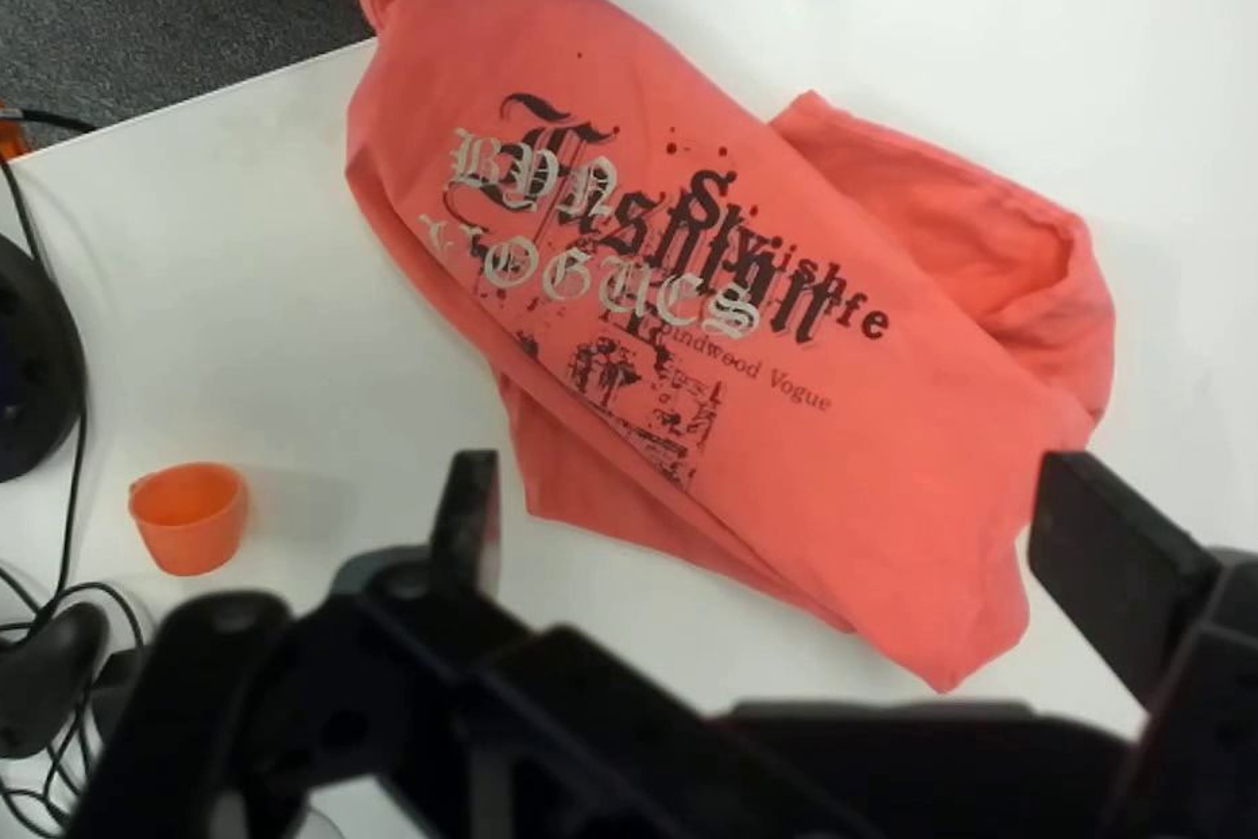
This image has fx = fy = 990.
- Which way should the gripper drift, left or right, to bump into the coral-red sweatshirt located at (890, 449)?
= right
- Between saying the orange cup is on the photo's right and saying it is on the photo's left, which is accurate, the first or the second?
= the second
- Swinging the camera right or left would put the orange cup farther from the centre of view. Which is it?
= right
